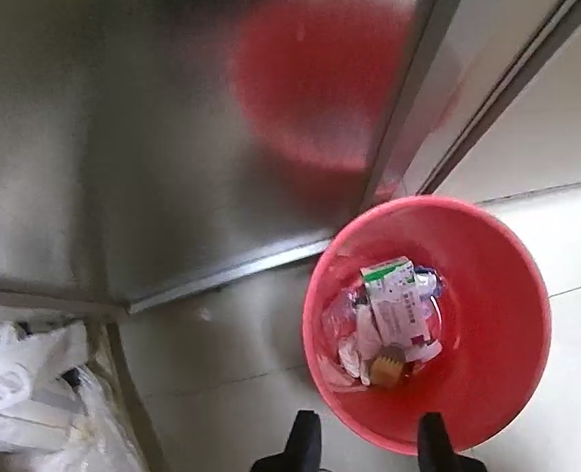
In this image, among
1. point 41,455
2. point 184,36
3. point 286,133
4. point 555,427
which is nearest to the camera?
point 184,36

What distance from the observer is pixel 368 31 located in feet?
0.442

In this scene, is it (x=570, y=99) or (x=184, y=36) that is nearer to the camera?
(x=184, y=36)

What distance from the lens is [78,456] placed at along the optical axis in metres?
0.342

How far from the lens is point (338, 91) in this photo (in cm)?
17.5

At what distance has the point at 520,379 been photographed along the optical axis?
273mm

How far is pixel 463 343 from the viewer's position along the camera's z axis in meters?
0.374

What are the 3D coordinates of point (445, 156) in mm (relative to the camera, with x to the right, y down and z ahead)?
(113, -64, 297)

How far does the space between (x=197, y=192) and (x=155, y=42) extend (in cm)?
13.3

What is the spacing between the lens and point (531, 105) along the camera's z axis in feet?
0.708

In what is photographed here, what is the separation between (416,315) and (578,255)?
0.286 meters

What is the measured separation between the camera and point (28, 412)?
0.305m

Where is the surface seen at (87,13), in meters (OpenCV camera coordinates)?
(-0.056, -0.062, 0.092)

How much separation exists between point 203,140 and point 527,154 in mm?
275

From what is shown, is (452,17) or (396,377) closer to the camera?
(452,17)

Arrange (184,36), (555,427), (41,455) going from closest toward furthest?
(184,36)
(41,455)
(555,427)

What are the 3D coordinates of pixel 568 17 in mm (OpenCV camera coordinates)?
(105, -98, 127)

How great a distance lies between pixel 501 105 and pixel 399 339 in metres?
0.248

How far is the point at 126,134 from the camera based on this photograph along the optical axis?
0.158 m

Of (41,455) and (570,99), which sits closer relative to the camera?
(570,99)

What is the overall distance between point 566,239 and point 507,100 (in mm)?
371

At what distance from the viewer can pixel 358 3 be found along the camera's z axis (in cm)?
11.8

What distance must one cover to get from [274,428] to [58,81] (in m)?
0.434
